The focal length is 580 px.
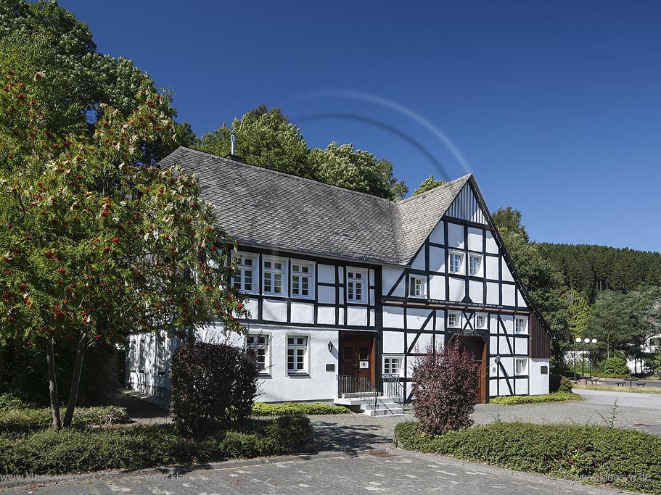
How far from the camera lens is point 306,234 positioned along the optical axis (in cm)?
2377

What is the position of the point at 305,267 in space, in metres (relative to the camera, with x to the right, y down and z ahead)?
(-1.01, 0.78, 23.19)

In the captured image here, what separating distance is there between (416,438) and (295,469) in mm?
3391

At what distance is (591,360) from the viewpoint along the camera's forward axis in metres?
64.1

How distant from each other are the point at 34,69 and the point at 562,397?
28.4 meters

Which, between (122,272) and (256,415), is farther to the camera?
(256,415)

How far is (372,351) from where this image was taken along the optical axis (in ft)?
80.9

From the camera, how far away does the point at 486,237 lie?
2952 centimetres

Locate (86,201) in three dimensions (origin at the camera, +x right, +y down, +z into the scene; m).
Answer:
(-4.54, -0.85, 10.84)

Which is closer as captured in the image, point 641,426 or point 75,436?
point 75,436

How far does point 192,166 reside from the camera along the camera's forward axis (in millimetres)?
23887

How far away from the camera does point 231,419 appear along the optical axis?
13.2 metres

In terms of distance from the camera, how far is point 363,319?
2438 centimetres

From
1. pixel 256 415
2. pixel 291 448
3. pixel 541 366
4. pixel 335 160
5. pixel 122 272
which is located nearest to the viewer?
pixel 122 272

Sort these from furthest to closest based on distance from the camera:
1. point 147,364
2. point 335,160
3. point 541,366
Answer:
1. point 335,160
2. point 541,366
3. point 147,364

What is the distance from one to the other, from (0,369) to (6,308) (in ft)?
27.7

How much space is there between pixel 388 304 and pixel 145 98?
49.6 ft

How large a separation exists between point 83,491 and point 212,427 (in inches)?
143

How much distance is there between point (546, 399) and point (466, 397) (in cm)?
1888

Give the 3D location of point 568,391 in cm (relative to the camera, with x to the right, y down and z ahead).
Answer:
(1358, 823, 3320)

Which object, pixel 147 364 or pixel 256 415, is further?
pixel 147 364

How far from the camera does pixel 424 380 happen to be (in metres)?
13.6

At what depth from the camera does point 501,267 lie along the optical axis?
98.4ft
